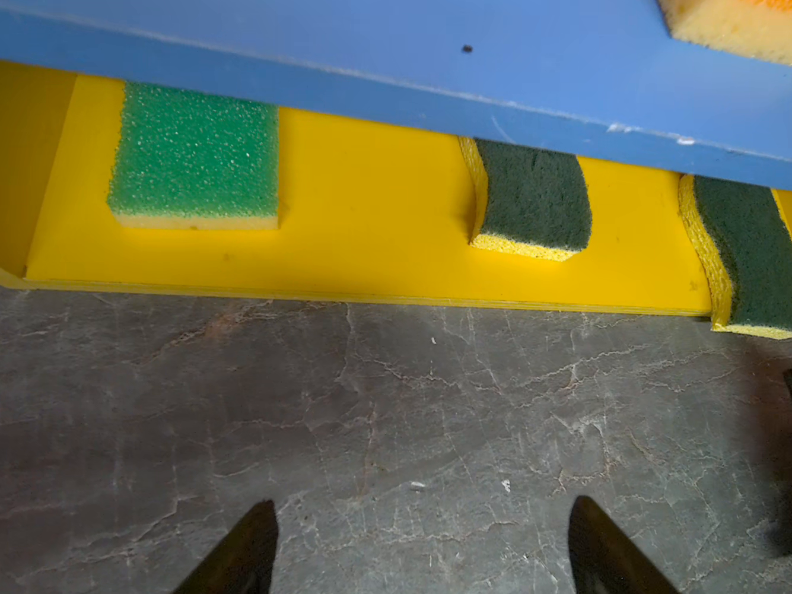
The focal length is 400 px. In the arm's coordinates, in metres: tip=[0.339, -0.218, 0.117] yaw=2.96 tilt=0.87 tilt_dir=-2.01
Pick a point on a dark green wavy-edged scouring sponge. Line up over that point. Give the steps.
Dark green wavy-edged scouring sponge: pixel (531, 195)
Where the gripper would land: (359, 488)
Offset right in the picture ≈ 0.086 m
Offset up in the picture ≈ 0.143 m
Picture right, in the arm's axes = (cos(yaw), sin(yaw)) = (cos(2.96), sin(2.96)) = (-0.984, 0.181)
Picture up, in the arm's axes = (-sin(yaw), cos(yaw)) = (-0.181, -0.984)
Move = offset right × picture right + offset up × picture up = 0.086 × (-0.984, 0.181) + 0.143 × (-0.181, -0.984) = (-0.111, -0.125) m
New position = tip + move = (0.339, -0.218) + (-0.111, -0.125) = (0.228, -0.343) m
Length of the move = √((-0.111)² + (-0.125)²) = 0.167 m
Lined up before moving (within 0.02 m)? 0.167 ≥ 0.02, so no
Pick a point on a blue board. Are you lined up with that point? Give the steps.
Blue board: pixel (338, 27)
Where the gripper would land: (359, 488)
Offset right in the picture ≈ -0.029 m
Offset up in the picture ≈ 0.093 m
Picture right, in the arm's axes = (cos(yaw), sin(yaw)) = (cos(2.96), sin(2.96)) = (-0.984, 0.181)
Picture up, in the arm's axes = (-sin(yaw), cos(yaw)) = (-0.181, -0.984)
Move = offset right × picture right + offset up × picture up = -0.029 × (-0.984, 0.181) + 0.093 × (-0.181, -0.984) = (0.012, -0.097) m
New position = tip + move = (0.339, -0.218) + (0.012, -0.097) = (0.351, -0.315) m
Length of the move = √(0.012² + (-0.097)²) = 0.098 m
Lined up (within 0.02 m)? 0.098 ≥ 0.02, so no
